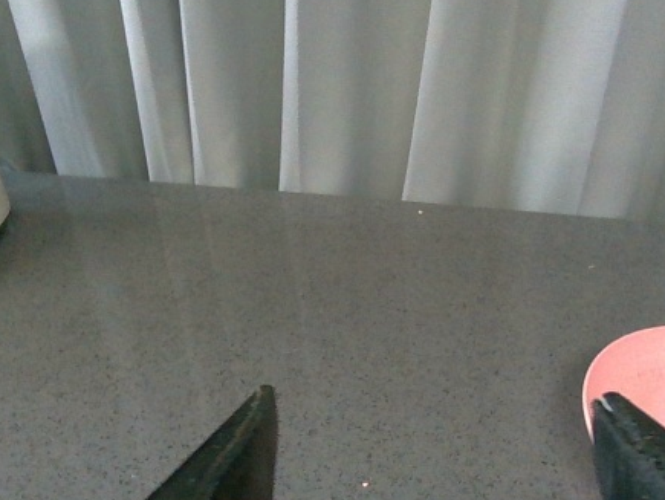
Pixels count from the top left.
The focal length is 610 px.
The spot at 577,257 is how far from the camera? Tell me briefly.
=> In camera coordinates, the spot at 577,257 has a depth of 61.4 centimetres.
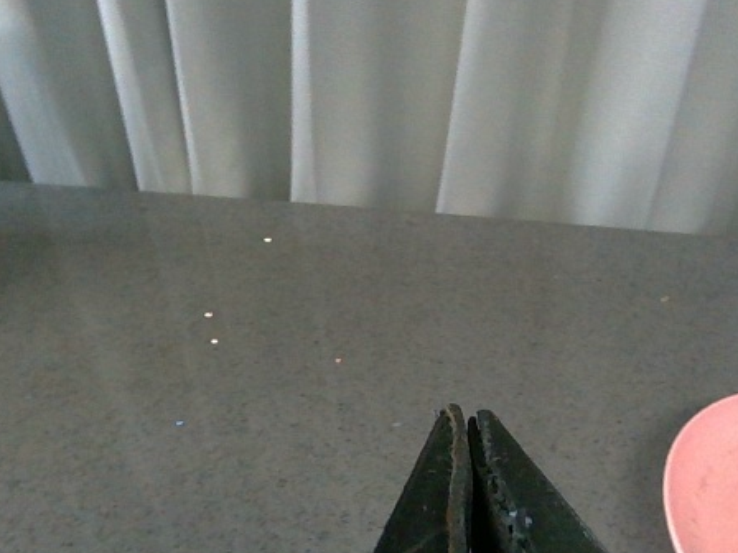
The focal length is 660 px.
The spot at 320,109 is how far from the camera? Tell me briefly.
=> In camera coordinates, the spot at 320,109 has a depth of 63.1 centimetres.
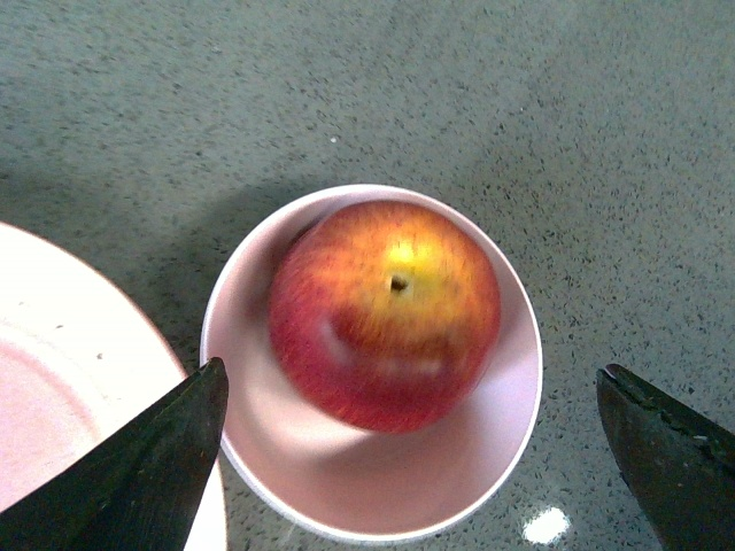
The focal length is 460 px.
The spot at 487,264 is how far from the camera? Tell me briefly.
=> In camera coordinates, the spot at 487,264 has a depth of 15.7 centimetres.
